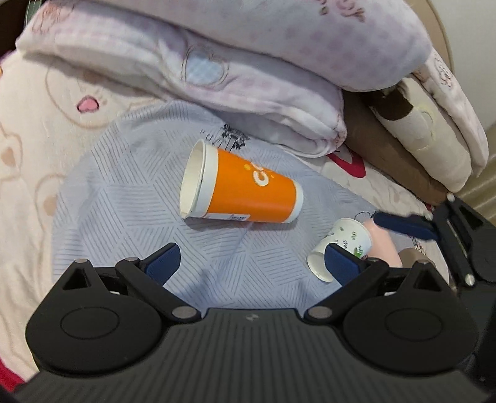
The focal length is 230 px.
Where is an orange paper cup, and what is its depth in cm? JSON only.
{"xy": [244, 193], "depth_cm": 24.0}
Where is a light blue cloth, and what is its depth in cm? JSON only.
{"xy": [130, 198], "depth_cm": 23.9}
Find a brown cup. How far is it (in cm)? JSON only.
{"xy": [409, 255], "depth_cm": 36.8}
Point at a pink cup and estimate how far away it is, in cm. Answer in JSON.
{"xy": [383, 244], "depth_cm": 33.5}
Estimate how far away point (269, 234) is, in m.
0.307
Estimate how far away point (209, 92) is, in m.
0.319
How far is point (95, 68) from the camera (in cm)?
27.3
